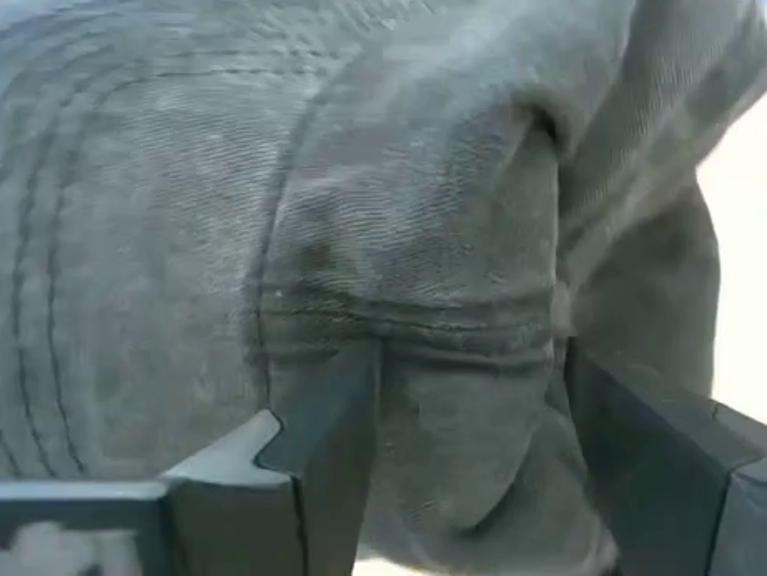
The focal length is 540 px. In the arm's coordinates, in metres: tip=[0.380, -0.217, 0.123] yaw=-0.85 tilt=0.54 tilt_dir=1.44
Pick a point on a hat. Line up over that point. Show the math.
Hat: at (403, 193)
Spot straight below the gripper: (486, 370)
Offset right in the picture ≈ -0.009 m
Offset up in the picture ≈ 0.033 m
Picture right, in the arm's axes = (cos(yaw), sin(yaw)) = (cos(-0.85), sin(-0.85)) = (0.660, -0.751)
Picture up, in the arm's axes = (-sin(yaw), cos(yaw)) = (0.751, 0.660)
Move = offset right × picture right + offset up × picture up = -0.009 × (0.660, -0.751) + 0.033 × (0.751, 0.660) = (0.019, 0.029) m
Goal = tip + move = (0.380, -0.217) + (0.019, 0.029) = (0.399, -0.188) m
Distance to move = √(0.019² + 0.029²) = 0.035 m
Lined up already (within 0.02 m)? 0.035 ≥ 0.02, so no
